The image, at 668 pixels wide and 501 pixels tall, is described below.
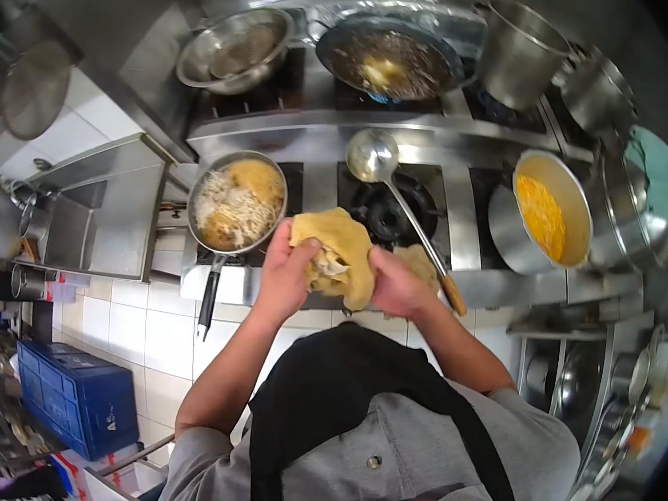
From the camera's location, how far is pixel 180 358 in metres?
1.398

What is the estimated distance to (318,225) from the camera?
13.09 inches

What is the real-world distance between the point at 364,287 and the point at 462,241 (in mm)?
443

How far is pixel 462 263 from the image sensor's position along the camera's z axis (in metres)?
0.676

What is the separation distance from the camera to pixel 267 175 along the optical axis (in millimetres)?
676

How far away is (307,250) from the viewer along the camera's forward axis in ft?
1.080

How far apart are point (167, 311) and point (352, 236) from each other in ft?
5.202

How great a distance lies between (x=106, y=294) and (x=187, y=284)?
153.6 centimetres

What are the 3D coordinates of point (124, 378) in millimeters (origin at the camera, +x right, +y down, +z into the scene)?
(-1339, 867, 1252)

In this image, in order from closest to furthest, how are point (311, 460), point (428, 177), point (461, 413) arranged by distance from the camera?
1. point (311, 460)
2. point (461, 413)
3. point (428, 177)

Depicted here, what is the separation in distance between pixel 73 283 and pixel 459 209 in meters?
2.713

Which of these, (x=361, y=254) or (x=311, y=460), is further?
(x=361, y=254)

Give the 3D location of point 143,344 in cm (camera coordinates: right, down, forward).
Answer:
(-127.0, 65.5, 144.1)

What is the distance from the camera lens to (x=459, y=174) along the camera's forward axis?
2.355ft

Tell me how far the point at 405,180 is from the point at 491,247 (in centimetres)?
32.2

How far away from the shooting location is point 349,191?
733mm

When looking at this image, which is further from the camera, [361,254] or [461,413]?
[361,254]

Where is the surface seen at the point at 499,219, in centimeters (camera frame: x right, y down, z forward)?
(44.0, -7.9, 62.4)

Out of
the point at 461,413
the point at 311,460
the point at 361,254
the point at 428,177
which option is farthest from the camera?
the point at 428,177

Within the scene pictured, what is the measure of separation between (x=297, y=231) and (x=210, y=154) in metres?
0.635

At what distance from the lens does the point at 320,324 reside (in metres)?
1.401

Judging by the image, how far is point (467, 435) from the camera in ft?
0.580

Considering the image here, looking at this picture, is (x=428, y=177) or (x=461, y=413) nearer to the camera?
(x=461, y=413)
